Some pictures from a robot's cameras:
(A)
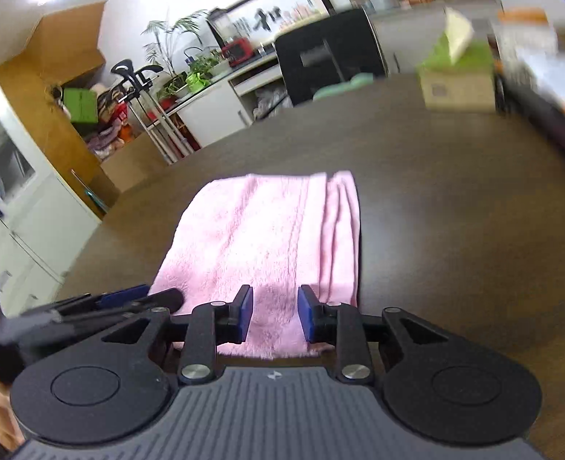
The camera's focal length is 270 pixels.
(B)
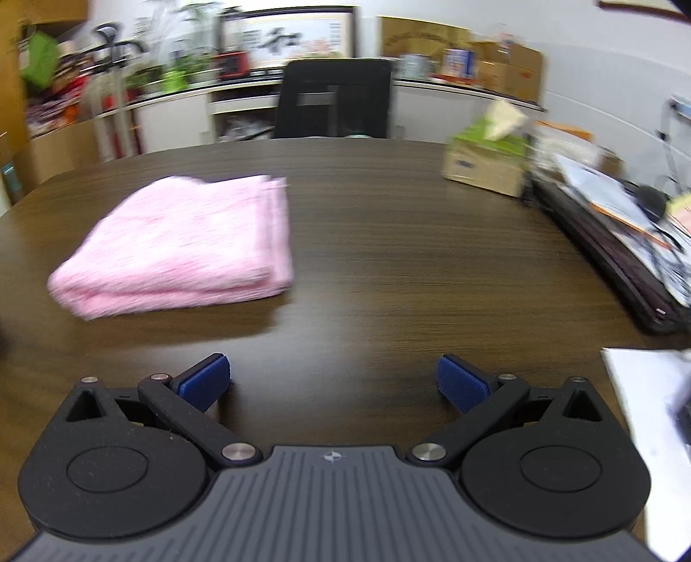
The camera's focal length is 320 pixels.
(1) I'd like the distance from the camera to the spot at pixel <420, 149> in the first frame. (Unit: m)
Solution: 0.227 meters.
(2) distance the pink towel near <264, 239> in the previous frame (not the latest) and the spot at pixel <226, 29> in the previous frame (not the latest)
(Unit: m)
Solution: 1.747 meters.
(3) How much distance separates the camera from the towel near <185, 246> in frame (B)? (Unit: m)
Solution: 0.191 meters.
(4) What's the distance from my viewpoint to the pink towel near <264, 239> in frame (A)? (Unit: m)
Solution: 0.217 meters.
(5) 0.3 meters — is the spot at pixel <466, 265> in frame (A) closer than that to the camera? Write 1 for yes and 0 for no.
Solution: 1
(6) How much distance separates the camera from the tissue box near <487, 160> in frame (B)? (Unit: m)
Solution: 0.317 meters.
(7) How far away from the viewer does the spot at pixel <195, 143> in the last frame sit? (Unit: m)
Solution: 1.317 meters.
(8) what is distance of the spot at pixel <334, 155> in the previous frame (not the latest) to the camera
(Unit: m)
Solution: 0.286 meters.
